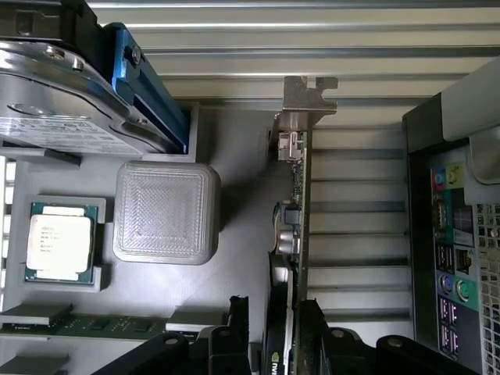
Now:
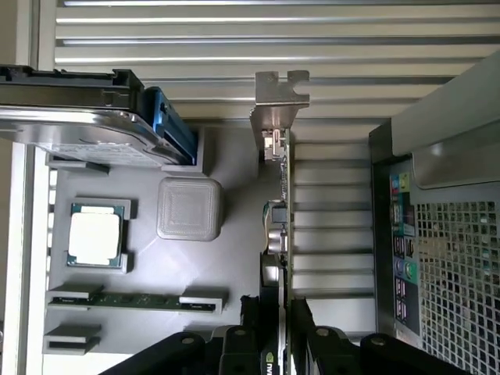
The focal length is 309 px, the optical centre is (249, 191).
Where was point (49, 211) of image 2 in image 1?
[5, 212]
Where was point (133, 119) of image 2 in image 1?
[75, 65]
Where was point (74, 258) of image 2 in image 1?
[34, 271]
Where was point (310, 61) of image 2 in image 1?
[331, 28]
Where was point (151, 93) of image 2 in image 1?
[110, 31]
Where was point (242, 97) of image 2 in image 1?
[249, 72]
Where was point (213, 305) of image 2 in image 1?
hidden
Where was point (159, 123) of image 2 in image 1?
[122, 76]
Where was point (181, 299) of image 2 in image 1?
[168, 326]
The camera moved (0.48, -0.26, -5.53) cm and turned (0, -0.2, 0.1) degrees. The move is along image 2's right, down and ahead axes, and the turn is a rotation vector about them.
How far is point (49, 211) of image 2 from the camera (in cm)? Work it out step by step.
Match in image 1: (5, 212)
Lens distortion: small
With the camera's turn undone = (5, 212) rotated by (0, 0.2, -0.1) degrees = (7, 212)
Disparity in x = 7 − 49 = -42 px
Pixels from centre = 7 − 249 = -242 px
Depth = (focal length × move right − pixels from centre × move ahead) / disparity = (309 × 0.48 − (-242) × (-5.53)) / (-42) = (148.32 − 1338.26) / (-42) = -1189.94 / (-42) = 28.3 cm
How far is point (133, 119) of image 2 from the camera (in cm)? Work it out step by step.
Match in image 1: (75, 65)
Lens distortion: small
With the camera's turn undone = (75, 65) rotated by (0, 0.2, -0.1) degrees = (76, 66)
Disparity in x = 76 − 133 = -57 px
Pixels from centre = 76 − 249 = -173 px
Depth = (focal length × move right − pixels from centre × move ahead) / disparity = (309 × 0.48 − (-173) × (-5.53)) / (-57) = (148.32 − 956.69) / (-57) = -808.37 / (-57) = 14.2 cm
